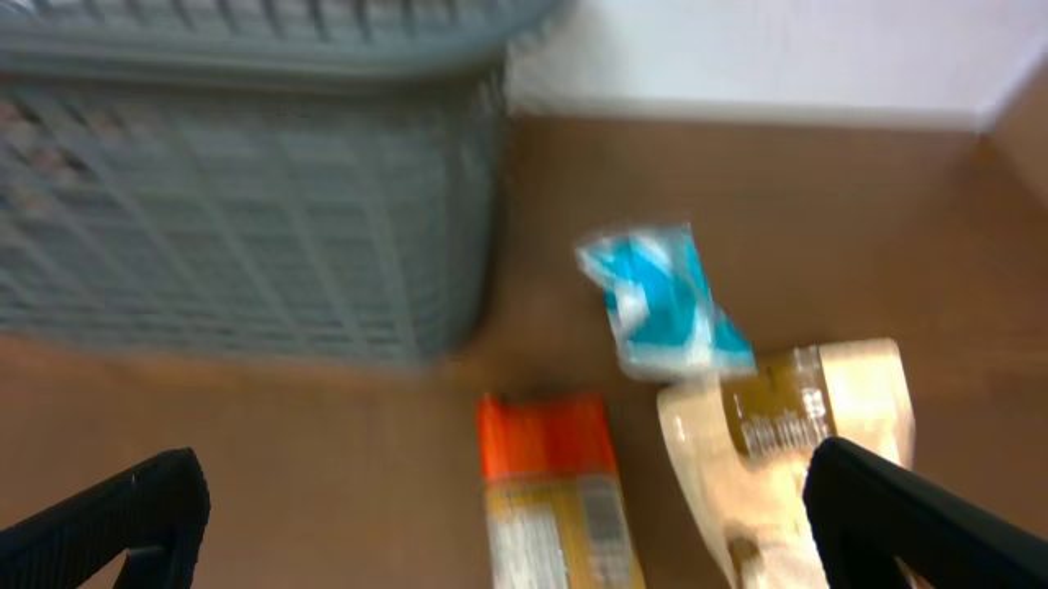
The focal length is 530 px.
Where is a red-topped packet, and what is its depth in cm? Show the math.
Location: (559, 532)
Edges: (487, 500), (619, 486)
Span in the image = sqrt((619 - 487)**2 + (500 - 486)**2) = 133 px
Actual span ~ 8.1 cm
Distance = focal length * actual span / span in the image = 530 * 8.1 / 133 = 32.3 cm
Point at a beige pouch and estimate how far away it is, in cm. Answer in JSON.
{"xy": [747, 424], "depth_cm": 35.9}
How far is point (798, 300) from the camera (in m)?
0.443
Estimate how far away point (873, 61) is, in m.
0.549
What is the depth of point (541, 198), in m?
0.501
